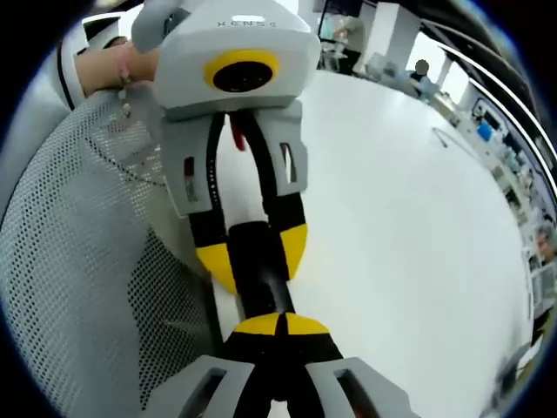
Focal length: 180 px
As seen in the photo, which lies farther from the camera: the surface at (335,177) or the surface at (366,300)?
I'd go with the surface at (335,177).

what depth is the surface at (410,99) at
Depth: 55.1 centimetres.

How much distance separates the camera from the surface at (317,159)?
About 22.5 centimetres.

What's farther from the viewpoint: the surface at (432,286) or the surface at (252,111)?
The surface at (432,286) is further away.

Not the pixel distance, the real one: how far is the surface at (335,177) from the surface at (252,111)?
About 14.5 centimetres.

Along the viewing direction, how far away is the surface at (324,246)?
16.7 centimetres.

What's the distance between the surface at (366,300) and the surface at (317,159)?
They're about 17.6 centimetres apart.

